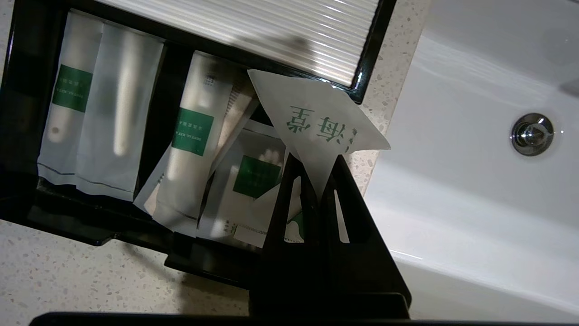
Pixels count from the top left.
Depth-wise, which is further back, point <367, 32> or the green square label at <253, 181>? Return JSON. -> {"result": "green square label at <253, 181>"}
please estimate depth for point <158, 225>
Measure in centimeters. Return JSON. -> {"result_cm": 23.0}
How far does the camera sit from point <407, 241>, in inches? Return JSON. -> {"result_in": 14.9}
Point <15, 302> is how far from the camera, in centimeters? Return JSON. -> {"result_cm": 24.5}
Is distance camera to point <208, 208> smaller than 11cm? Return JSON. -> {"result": false}
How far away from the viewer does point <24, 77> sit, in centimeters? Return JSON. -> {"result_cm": 19.0}
